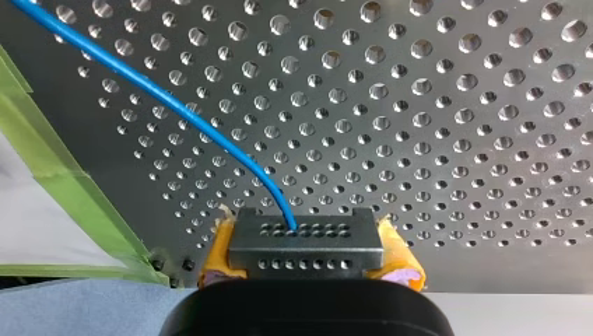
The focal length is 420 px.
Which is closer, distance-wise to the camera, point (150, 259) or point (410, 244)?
point (410, 244)

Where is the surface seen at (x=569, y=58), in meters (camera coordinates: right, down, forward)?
(0.117, -0.052, 0.182)

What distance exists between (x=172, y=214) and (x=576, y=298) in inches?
12.22

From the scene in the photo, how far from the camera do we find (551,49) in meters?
0.180

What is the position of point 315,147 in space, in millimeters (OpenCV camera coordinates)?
(10, -18, 241)

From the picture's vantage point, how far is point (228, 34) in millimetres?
196

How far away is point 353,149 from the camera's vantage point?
0.790ft

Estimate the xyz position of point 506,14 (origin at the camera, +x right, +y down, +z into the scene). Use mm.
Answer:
(85, -67, 173)

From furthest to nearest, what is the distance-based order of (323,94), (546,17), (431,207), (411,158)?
(431,207) → (411,158) → (323,94) → (546,17)

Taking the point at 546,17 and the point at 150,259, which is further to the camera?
the point at 150,259

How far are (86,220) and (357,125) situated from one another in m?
0.233

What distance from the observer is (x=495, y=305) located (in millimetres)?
341

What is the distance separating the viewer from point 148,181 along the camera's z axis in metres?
0.285

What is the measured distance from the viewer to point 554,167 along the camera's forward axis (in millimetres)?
228

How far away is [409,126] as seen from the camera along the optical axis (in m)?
0.221

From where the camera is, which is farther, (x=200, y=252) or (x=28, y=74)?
(x=200, y=252)

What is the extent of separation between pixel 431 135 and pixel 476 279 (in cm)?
15.2

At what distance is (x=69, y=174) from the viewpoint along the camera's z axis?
28.9 centimetres

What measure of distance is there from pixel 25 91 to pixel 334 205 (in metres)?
0.194

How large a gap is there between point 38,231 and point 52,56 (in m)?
0.199

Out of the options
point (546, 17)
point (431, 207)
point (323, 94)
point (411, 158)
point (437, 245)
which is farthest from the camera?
point (437, 245)

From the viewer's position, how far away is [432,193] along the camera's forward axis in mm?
256

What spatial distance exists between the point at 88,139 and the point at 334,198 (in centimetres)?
15.8
